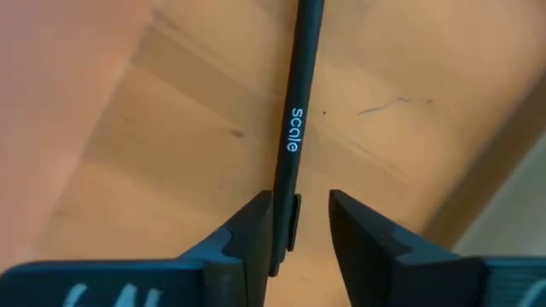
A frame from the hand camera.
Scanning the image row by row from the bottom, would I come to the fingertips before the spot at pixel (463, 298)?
No.
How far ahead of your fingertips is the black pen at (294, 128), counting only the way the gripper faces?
Estimated 0.018 meters.
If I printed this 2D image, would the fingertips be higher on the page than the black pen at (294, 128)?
No.
